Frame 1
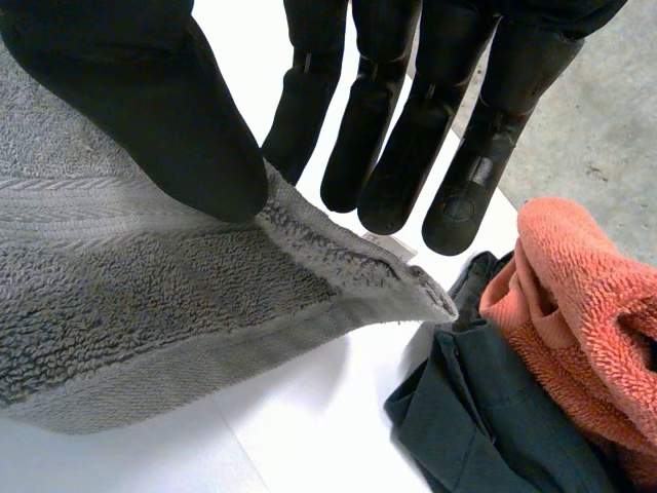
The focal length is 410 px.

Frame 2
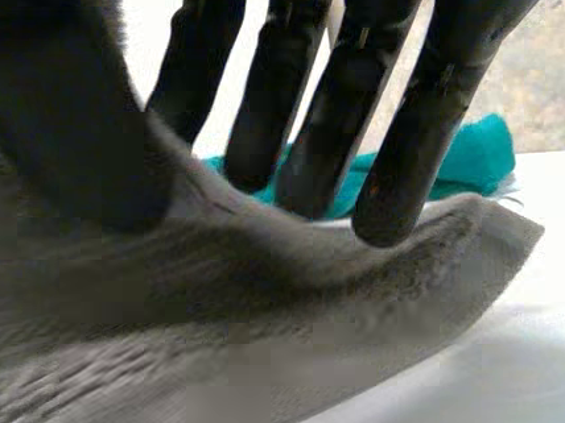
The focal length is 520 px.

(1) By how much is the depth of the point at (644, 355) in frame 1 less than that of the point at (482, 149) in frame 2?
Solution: 7.7 inches
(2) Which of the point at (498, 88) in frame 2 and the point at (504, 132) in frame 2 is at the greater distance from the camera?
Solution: the point at (498, 88) in frame 2
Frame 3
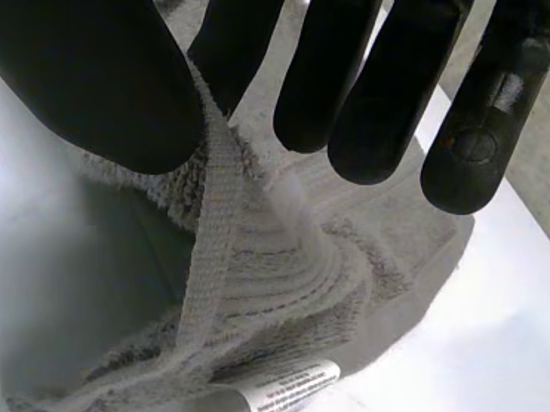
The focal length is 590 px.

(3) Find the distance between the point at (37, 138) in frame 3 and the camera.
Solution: around 8.4 inches
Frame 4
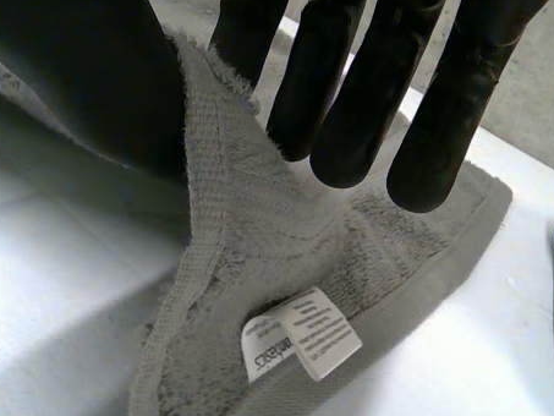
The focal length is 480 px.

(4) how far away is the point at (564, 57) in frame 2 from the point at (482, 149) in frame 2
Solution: around 12.5 inches
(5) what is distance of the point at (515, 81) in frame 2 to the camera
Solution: around 24.5 inches
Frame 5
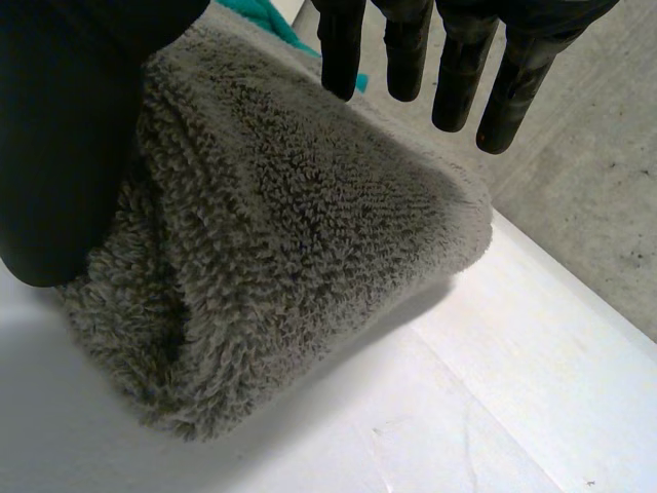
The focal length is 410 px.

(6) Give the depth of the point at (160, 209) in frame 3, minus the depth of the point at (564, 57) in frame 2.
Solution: -13.5 inches
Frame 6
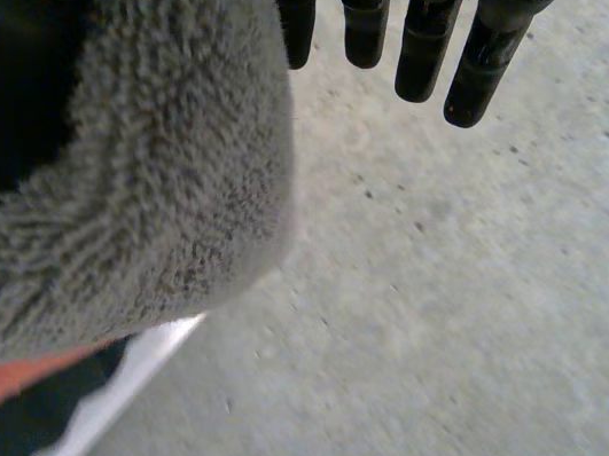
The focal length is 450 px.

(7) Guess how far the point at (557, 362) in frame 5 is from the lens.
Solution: around 10.1 inches
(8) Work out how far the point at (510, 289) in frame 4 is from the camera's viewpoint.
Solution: around 10.9 inches
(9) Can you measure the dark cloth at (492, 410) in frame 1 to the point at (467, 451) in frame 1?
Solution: around 0.9 inches
